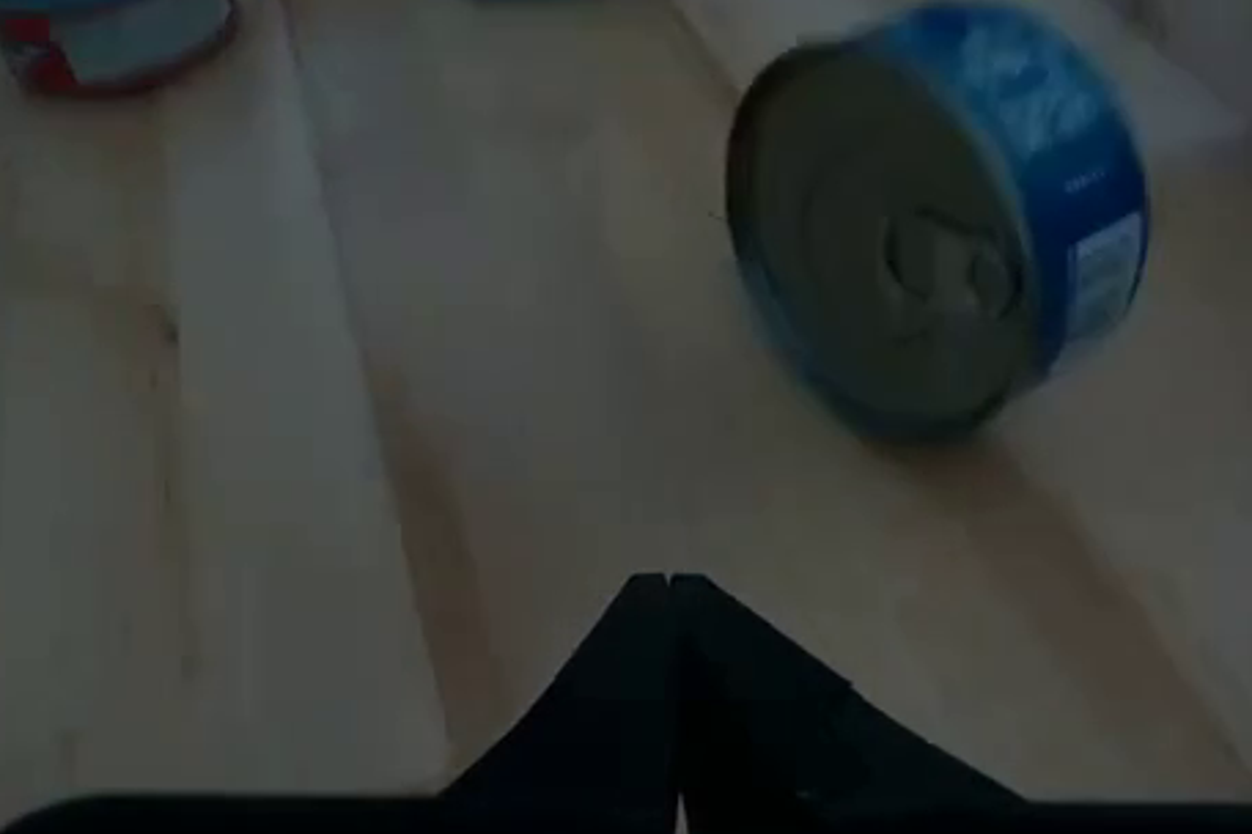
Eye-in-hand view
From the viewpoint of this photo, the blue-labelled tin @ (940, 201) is 0.159 metres away.
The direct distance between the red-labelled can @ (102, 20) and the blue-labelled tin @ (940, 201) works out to 0.270 metres.
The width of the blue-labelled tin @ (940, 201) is 0.080 metres.
